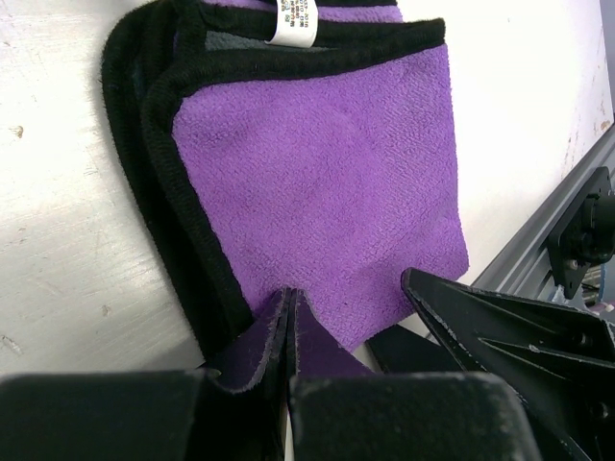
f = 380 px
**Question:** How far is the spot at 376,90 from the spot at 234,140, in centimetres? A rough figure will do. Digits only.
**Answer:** 8

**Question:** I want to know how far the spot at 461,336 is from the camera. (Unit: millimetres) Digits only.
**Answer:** 140

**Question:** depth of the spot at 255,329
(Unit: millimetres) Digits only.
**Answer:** 100

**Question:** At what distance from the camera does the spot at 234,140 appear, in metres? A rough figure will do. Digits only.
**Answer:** 0.13

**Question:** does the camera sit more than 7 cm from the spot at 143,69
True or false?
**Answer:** true

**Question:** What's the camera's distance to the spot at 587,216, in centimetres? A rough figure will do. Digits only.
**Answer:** 37

